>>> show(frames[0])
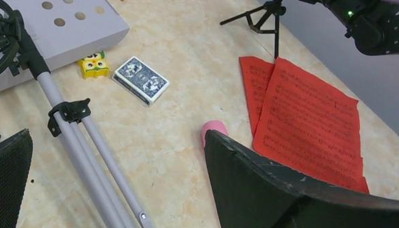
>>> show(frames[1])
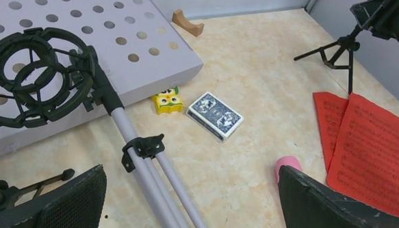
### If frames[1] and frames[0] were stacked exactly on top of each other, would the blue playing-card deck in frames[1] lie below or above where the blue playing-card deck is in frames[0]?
Below

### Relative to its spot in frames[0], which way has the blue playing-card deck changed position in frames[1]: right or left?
Right

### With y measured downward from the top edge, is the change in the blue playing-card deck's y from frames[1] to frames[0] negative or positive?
Negative

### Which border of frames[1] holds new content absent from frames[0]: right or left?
Left

